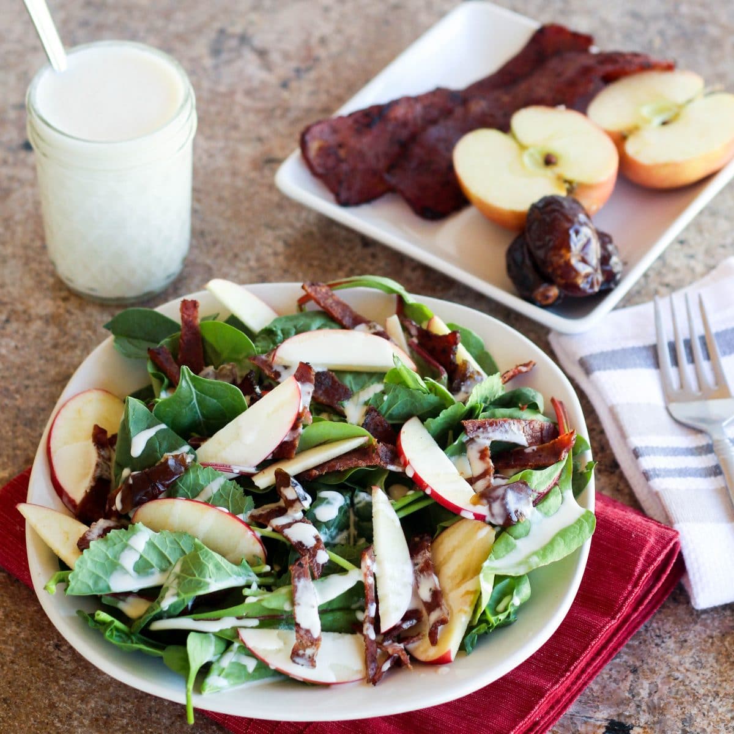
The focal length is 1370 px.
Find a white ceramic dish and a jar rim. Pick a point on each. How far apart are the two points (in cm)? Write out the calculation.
White ceramic dish: at (291, 693), depth ≈ 47.2 cm
Jar rim: at (112, 143), depth ≈ 57.5 cm
Offset in the image plane ≈ 22.2 cm
Depth offset = 57.5 - 47.2 = 10.3 cm
Distance = √(offset in the image plane² + depth offset²) = √(22.2² + 10.3²) = 24.5 cm
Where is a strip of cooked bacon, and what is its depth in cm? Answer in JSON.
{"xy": [404, 117], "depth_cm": 70.8}
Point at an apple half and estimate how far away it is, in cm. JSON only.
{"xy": [536, 164], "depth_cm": 67.4}
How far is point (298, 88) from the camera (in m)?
0.772
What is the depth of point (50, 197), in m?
0.607
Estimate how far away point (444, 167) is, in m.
0.689
